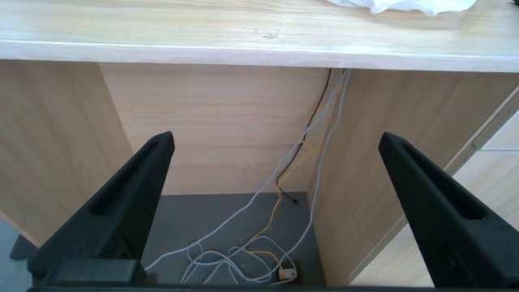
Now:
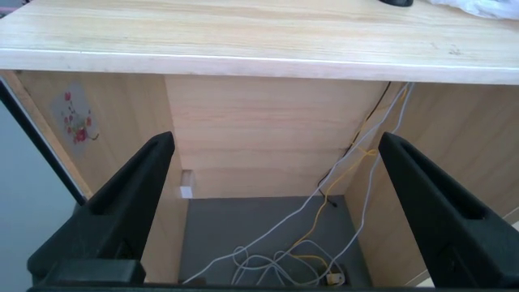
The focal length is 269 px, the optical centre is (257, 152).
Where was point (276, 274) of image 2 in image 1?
[228, 269]
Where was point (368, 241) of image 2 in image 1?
[323, 236]
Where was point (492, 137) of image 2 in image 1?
[402, 127]
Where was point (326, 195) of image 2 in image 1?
[285, 192]
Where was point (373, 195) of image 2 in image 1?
[324, 190]
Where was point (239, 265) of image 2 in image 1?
[192, 260]
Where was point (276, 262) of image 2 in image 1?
[230, 257]
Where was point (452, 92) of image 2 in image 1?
[375, 83]
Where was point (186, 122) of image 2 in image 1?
[130, 117]
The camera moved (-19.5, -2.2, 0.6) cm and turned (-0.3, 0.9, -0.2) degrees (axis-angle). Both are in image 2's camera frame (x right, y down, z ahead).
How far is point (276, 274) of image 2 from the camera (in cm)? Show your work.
Match in image 1: (228, 269)
Lens distortion: small
Without the rotation = (228, 269) rotated by (0.3, -0.9, 0.2) degrees = (223, 267)
Shift in x = 223 - 276 = -53 px
Pixels from centre = 223 - 257 = -34 px
Depth = (focal length · move right - pixels from centre · move ahead) / shift = (269 · (-19.5) - (-34) · 0.6) / (-53) = (-5245.5 - (-20.4)) / (-53) = -5225.1 / (-53) = 98.6 cm
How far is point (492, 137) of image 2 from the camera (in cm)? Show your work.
Match in image 1: (402, 127)
Lens distortion: small
Without the rotation = (402, 127) rotated by (0.3, -0.9, 0.2) degrees = (397, 126)
Shift in x = 397 - 492 = -95 px
Pixels from centre = 397 - 257 = 140 px
Depth = (focal length · move right - pixels from centre · move ahead) / shift = (269 · (-19.5) - 140 · 0.6) / (-95) = (-5245.5 - 84) / (-95) = -5329.5 / (-95) = 56.1 cm
